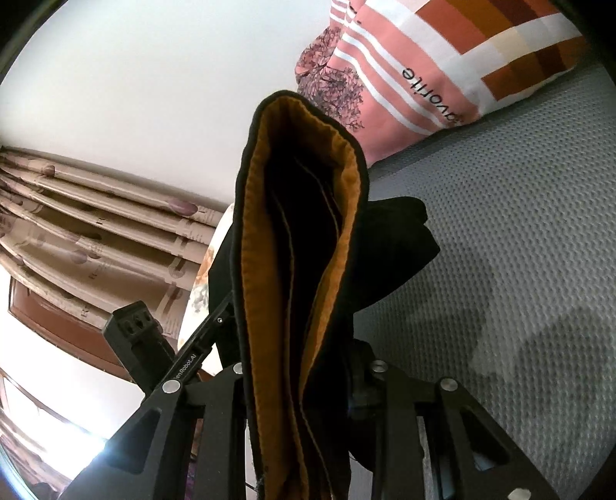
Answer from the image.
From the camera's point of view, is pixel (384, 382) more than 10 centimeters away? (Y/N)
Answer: N
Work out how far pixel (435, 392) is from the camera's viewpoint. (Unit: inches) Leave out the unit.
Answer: 2.6
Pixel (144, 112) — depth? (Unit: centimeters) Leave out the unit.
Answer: 45.9
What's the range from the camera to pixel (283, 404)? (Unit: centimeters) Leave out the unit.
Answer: 6.9
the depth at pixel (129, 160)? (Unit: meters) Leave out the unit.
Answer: 0.739
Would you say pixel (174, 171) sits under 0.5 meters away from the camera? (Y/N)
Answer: N
